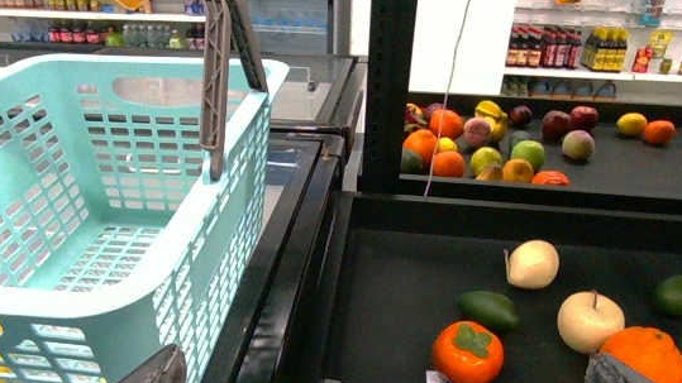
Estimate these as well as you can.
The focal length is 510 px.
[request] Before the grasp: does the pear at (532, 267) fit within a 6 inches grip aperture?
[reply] Yes
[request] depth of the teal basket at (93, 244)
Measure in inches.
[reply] 22.6 inches
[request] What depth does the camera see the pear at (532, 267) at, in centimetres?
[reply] 79.6 centimetres
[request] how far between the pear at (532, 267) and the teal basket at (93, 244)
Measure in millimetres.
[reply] 628 millimetres
